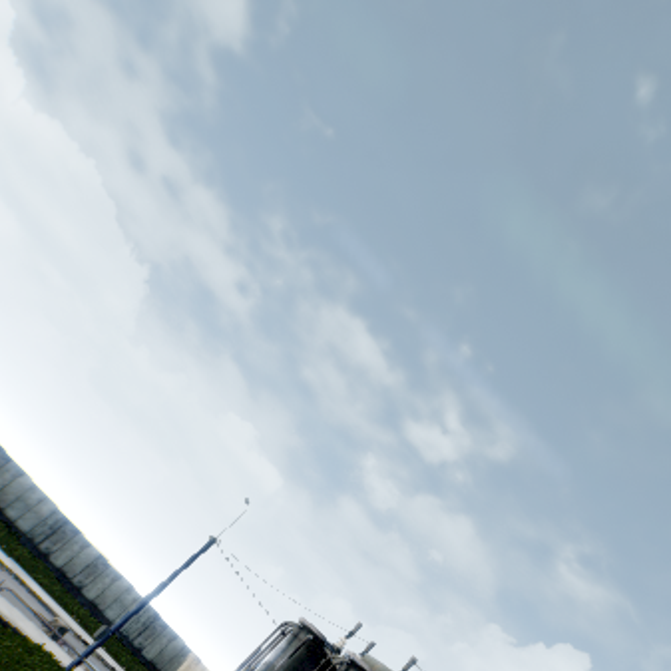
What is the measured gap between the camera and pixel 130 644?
165 ft

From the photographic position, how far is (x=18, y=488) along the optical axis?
47.2 m

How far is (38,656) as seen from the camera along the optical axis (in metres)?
23.5

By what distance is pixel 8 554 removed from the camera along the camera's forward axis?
38.1 metres

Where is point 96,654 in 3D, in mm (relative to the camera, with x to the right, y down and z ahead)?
(-13792, 18670, 36287)

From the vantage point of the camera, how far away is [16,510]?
154 ft

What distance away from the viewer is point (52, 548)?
48.0 m

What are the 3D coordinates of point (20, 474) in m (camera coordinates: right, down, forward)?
(-22.69, 10.47, 47.34)

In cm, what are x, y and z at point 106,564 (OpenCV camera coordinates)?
(-1780, 1822, 4969)

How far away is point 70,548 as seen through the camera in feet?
159

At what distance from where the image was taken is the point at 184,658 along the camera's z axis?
52.1 meters

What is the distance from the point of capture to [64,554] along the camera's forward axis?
48343 millimetres

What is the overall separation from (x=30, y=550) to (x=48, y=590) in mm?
8379
